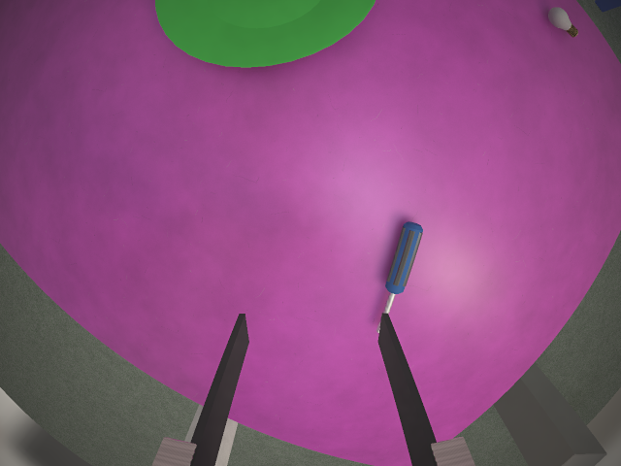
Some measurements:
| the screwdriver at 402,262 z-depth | 9.4 inches |
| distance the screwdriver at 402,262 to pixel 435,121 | 5.1 inches |
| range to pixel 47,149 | 9.0 inches |
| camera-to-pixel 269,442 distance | 58.6 inches |
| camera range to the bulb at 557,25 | 6.7 inches |
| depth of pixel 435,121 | 8.8 inches |
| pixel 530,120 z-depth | 8.5 inches |
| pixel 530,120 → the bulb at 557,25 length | 5.3 inches |
